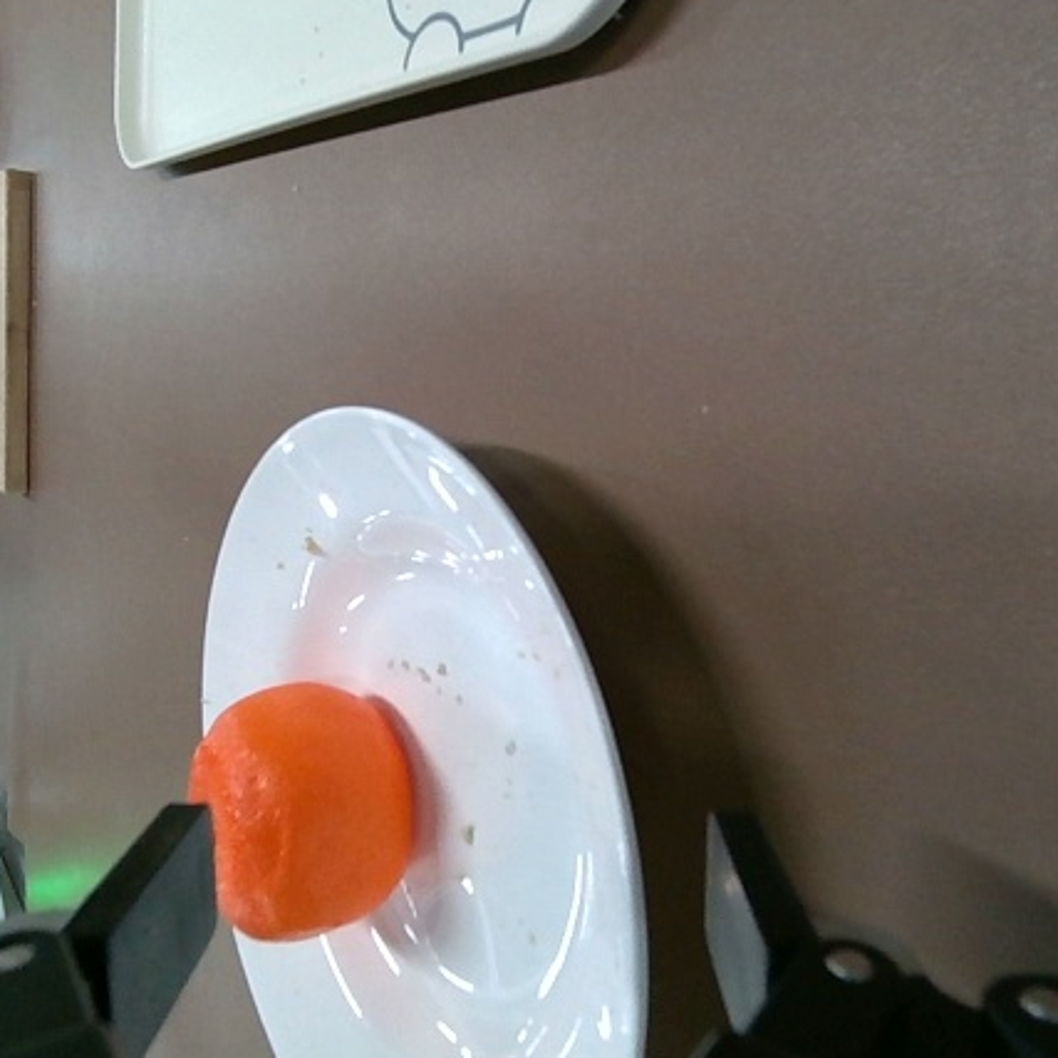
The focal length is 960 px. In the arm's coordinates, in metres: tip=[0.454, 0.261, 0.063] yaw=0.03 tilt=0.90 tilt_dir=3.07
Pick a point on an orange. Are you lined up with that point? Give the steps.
Orange: pixel (303, 766)
Spot straight below the gripper: (607, 797)
Offset right in the image: about -0.119 m
Offset up in the image: about -0.021 m, ignoring height (the point only appears above the landing spot because of the viewpoint)
Image right, in the arm's axes = (cos(yaw), sin(yaw)) = (cos(0.03), sin(0.03)) = (1.000, 0.030)
Image up, in the arm's axes = (-sin(yaw), cos(yaw)) = (-0.030, 1.000)
Move = offset right * image right + offset up * image up = -0.119 * (1.000, 0.030) + (-0.021) * (-0.030, 1.000) = (-0.118, -0.025) m
New position = tip + move = (0.454, 0.261) + (-0.118, -0.025) = (0.336, 0.236) m
Length of the move = sqrt((-0.118)^2 + (-0.025)^2) = 0.121 m
Lined up (within 0.02 m)? 0.121 >= 0.02, so no
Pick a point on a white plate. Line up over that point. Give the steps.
White plate: pixel (380, 573)
Spot straight below the gripper: (607, 797)
Offset right in the image: about -0.126 m
Offset up in the image: about 0.030 m
Image right, in the arm's axes = (cos(yaw), sin(yaw)) = (cos(0.03), sin(0.03)) = (1.000, 0.030)
Image up, in the arm's axes = (-sin(yaw), cos(yaw)) = (-0.030, 1.000)
Move = offset right * image right + offset up * image up = -0.126 * (1.000, 0.030) + 0.030 * (-0.030, 1.000) = (-0.127, 0.026) m
New position = tip + move = (0.454, 0.261) + (-0.127, 0.026) = (0.327, 0.287) m
Length of the move = sqrt((-0.127)^2 + 0.026^2) = 0.130 m
Lined up already (within 0.02 m)? 0.130 >= 0.02, so no
